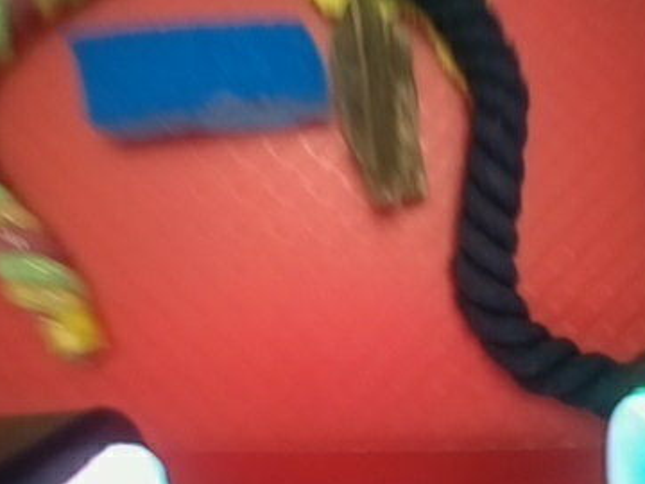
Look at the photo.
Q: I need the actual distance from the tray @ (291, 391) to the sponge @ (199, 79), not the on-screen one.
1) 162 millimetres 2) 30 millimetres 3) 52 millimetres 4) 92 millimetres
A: 4
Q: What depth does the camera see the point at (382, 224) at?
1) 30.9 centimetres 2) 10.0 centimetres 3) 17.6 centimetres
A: 3
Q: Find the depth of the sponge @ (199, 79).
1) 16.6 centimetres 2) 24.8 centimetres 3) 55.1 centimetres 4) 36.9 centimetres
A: 1
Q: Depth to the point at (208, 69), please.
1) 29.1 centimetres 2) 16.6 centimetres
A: 2
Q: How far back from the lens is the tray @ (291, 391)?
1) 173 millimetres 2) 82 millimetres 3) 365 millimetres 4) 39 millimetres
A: 1
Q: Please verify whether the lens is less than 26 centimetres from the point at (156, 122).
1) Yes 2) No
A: 1
